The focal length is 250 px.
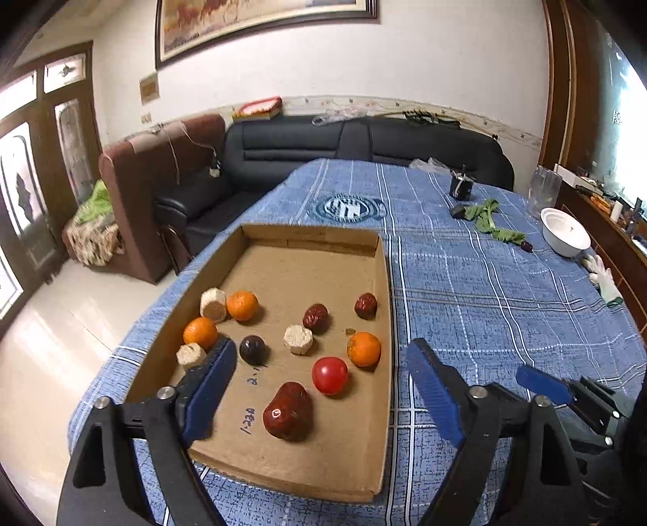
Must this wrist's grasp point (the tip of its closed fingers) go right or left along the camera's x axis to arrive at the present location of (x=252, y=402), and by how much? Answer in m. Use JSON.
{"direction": "left", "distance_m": 0.058}

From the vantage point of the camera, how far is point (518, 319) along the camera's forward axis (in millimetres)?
248

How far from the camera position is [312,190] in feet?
1.750

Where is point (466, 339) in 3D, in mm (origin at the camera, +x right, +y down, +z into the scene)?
(159, 74, 234)

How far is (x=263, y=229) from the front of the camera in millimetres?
348

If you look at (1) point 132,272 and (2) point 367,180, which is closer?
(2) point 367,180

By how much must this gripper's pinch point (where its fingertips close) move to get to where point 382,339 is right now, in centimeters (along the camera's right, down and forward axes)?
(5.4, 2.6, 8.4)

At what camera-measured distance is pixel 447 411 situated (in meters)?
0.067

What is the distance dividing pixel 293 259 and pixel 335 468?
0.260 metres

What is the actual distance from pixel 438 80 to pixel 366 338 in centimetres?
164.5

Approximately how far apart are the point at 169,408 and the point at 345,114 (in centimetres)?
152.6

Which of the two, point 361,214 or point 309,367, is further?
point 361,214

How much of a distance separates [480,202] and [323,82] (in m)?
1.347

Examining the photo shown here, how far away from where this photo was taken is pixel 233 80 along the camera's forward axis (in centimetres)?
134.9

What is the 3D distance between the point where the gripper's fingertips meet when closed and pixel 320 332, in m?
0.117

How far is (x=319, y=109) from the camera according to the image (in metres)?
1.390

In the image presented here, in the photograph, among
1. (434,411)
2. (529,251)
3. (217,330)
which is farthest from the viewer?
(529,251)

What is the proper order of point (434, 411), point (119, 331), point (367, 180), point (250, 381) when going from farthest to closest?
1. point (119, 331)
2. point (367, 180)
3. point (250, 381)
4. point (434, 411)

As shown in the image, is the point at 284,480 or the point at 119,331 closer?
the point at 284,480

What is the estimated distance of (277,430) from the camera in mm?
150

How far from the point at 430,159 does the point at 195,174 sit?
1.383 m

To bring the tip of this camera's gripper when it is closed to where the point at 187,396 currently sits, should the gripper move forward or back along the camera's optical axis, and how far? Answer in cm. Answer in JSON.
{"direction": "back", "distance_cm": 6.4}

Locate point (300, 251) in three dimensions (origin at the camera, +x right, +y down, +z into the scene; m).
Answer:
(-0.031, -0.030, 0.353)

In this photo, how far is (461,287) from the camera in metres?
0.297

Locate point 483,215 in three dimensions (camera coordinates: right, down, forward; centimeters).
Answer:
(35.0, -12.2, 44.8)

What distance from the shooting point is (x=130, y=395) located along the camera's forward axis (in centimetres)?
14.4

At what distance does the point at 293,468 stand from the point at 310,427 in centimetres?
3.8
